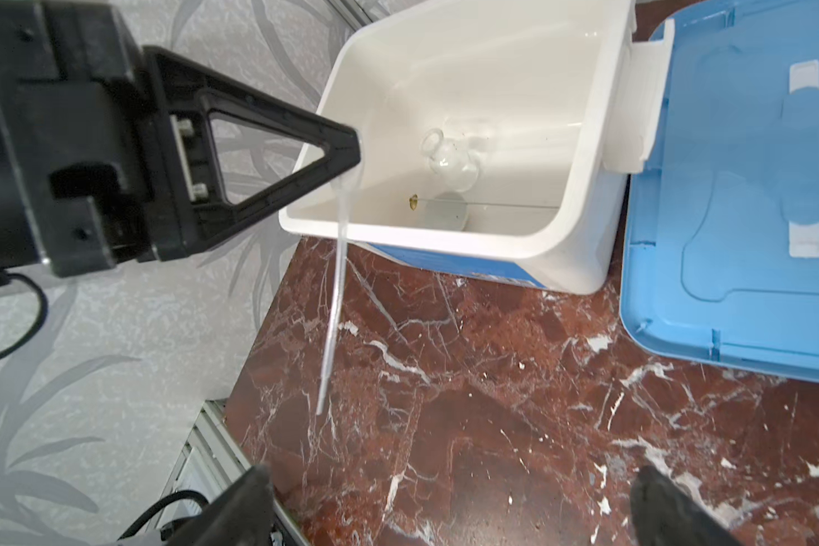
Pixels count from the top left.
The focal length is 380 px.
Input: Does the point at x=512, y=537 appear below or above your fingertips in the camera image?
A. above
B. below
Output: B. below
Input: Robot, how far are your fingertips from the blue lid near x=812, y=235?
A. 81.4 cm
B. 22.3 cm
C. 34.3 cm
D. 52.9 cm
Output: C. 34.3 cm
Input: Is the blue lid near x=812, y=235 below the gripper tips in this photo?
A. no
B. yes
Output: A. no
